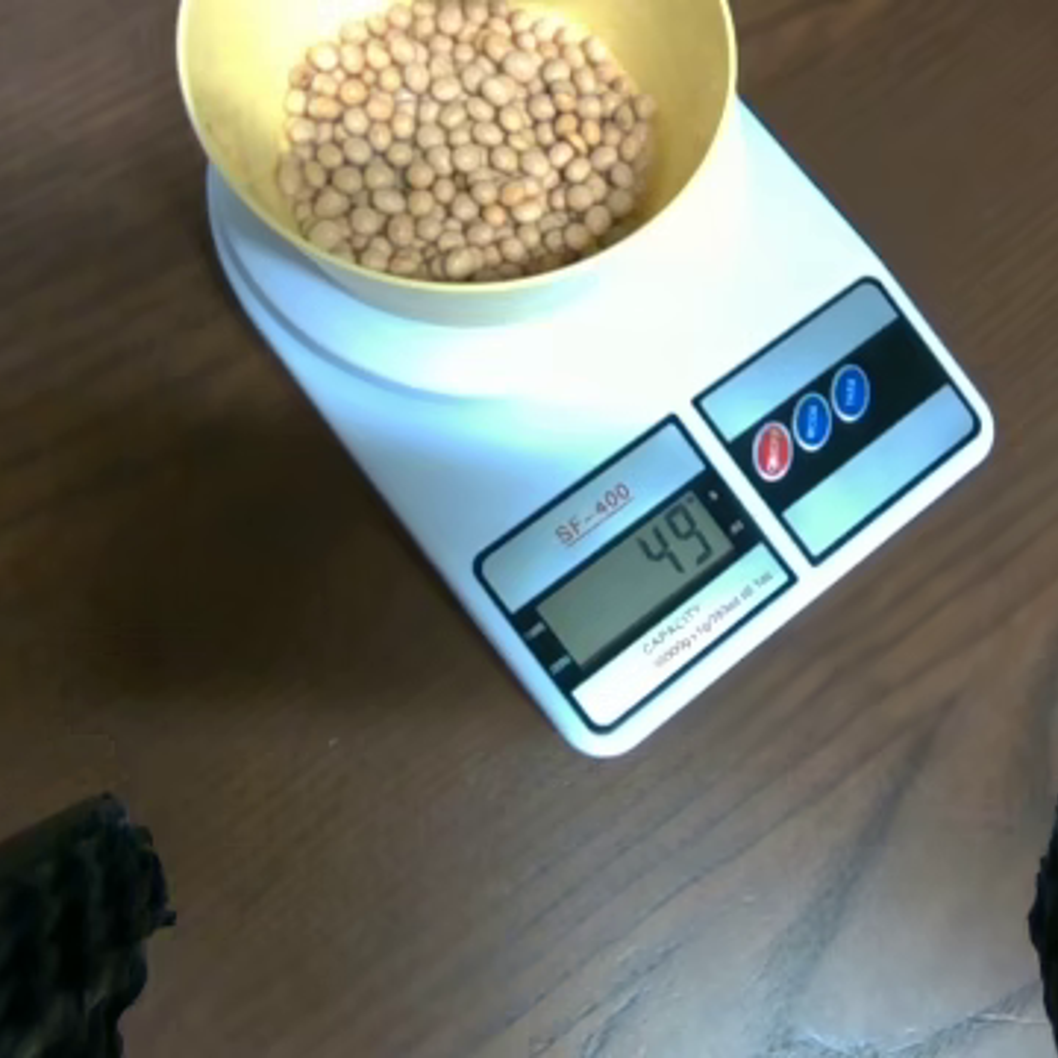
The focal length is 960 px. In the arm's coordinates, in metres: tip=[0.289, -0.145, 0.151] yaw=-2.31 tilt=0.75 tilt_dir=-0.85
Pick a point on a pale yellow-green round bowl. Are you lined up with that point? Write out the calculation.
Pale yellow-green round bowl: at (233, 133)
Going straight down, the gripper lands at: (543, 833)
Gap right in the picture ≈ -0.073 m
Gap up in the picture ≈ 0.144 m
Picture right, in the arm's axes = (cos(yaw), sin(yaw)) = (cos(-2.31), sin(-2.31)) = (-0.674, -0.739)
Picture up, in the arm's axes = (-sin(yaw), cos(yaw)) = (0.739, -0.674)
Move = gap right · picture right + gap up · picture up = -0.073 · (-0.674, -0.739) + 0.144 · (0.739, -0.674) = (0.156, -0.043) m
Target = tip + move = (0.289, -0.145) + (0.156, -0.043) = (0.445, -0.188) m
Distance to move = √(0.156² + (-0.043)²) = 0.162 m
Lined up (within 0.02 m)? 0.162 ≥ 0.02, so no
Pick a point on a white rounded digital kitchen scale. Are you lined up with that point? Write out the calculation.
White rounded digital kitchen scale: at (630, 354)
Going straight down, the gripper lands at: (543, 833)
Gap right in the picture ≈ 0.018 m
Gap up in the picture ≈ 0.121 m
Picture right, in the arm's axes = (cos(yaw), sin(yaw)) = (cos(-2.31), sin(-2.31)) = (-0.674, -0.739)
Picture up, in the arm's axes = (-sin(yaw), cos(yaw)) = (0.739, -0.674)
Move = gap right · picture right + gap up · picture up = 0.018 · (-0.674, -0.739) + 0.121 · (0.739, -0.674) = (0.077, -0.095) m
Target = tip + move = (0.289, -0.145) + (0.077, -0.095) = (0.366, -0.240) m
Distance to move = √(0.077² + (-0.095)²) = 0.122 m
Lined up (within 0.02 m)? 0.122 ≥ 0.02, so no
